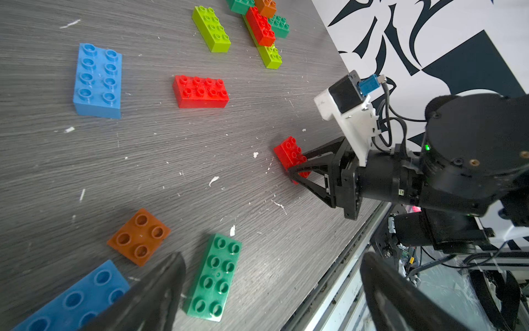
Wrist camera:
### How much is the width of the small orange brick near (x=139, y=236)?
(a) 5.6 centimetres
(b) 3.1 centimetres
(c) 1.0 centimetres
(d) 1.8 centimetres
b

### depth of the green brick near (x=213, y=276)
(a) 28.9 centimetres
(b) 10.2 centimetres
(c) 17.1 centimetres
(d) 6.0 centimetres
c

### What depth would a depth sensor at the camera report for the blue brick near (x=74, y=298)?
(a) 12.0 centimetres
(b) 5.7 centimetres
a

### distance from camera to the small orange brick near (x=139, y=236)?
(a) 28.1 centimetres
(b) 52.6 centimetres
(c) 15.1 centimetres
c

